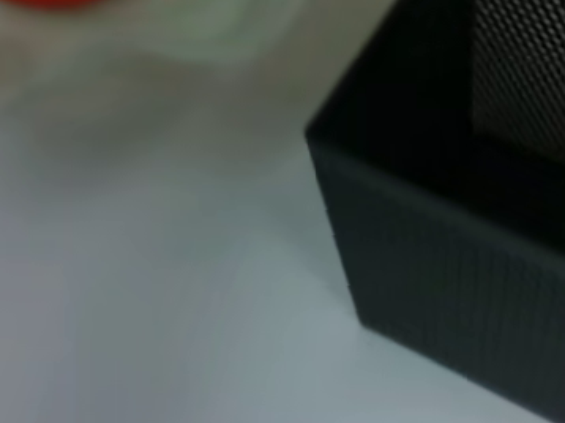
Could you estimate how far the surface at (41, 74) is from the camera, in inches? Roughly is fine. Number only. 13
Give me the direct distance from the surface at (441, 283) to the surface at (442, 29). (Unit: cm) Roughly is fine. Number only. 6
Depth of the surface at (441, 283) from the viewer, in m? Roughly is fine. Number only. 0.20
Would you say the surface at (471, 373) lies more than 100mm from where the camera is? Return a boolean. True
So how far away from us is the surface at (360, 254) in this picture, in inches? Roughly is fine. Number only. 8
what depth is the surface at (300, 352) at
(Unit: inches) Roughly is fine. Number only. 11
